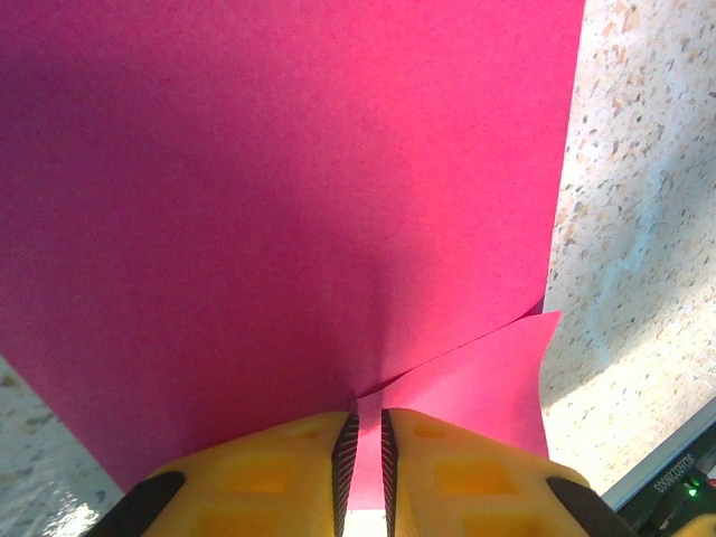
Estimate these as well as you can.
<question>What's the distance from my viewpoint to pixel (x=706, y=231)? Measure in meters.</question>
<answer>0.156</answer>
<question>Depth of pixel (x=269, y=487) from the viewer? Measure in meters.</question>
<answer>0.065</answer>
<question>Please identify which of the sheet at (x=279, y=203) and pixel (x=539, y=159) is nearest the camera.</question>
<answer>sheet at (x=279, y=203)</answer>
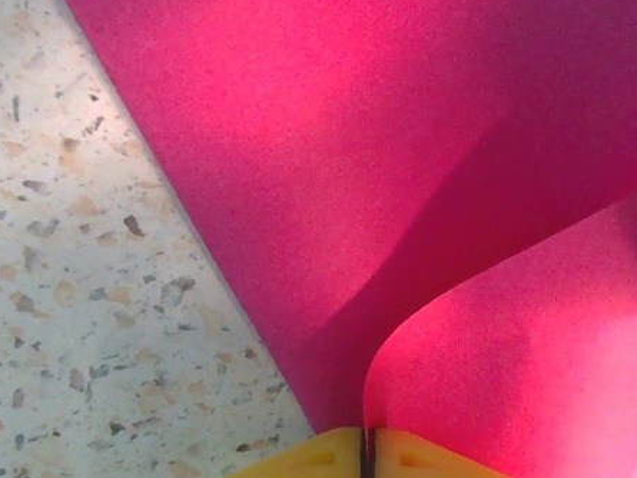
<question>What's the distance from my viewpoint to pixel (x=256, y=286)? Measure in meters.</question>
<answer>0.090</answer>
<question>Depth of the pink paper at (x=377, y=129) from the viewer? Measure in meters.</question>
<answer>0.090</answer>
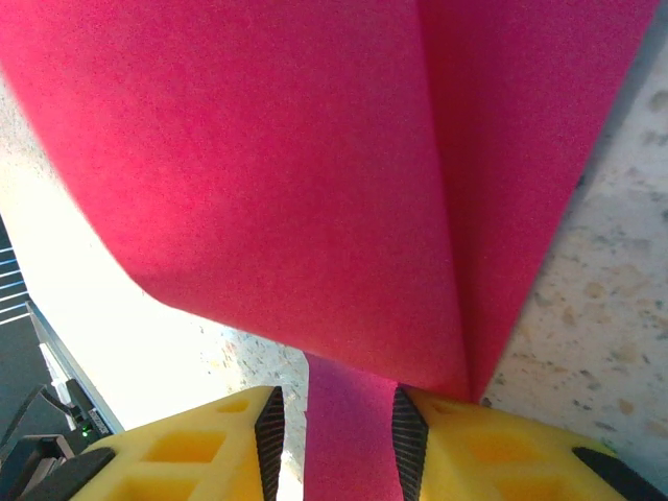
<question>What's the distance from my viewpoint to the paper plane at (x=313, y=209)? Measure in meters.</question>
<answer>0.084</answer>
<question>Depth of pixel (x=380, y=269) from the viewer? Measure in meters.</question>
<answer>0.081</answer>
